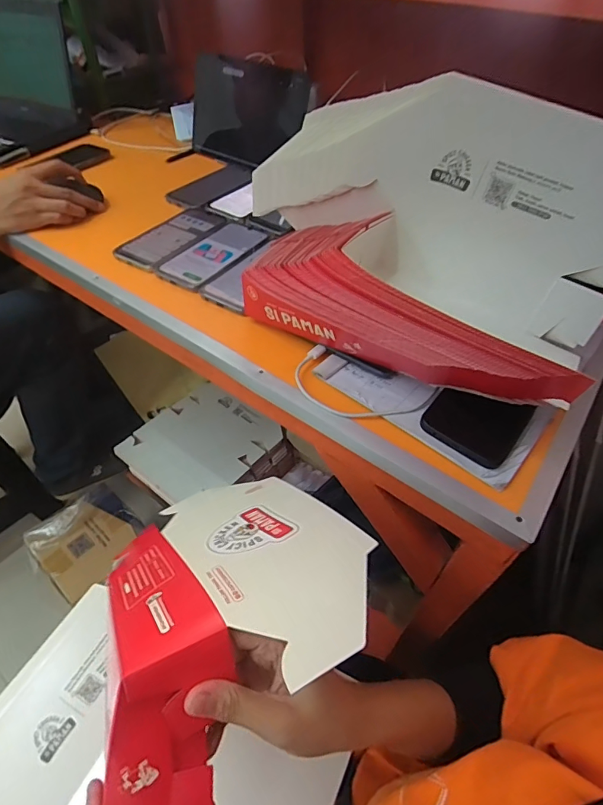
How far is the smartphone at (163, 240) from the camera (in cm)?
65.2
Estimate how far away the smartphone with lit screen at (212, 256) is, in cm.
62.3
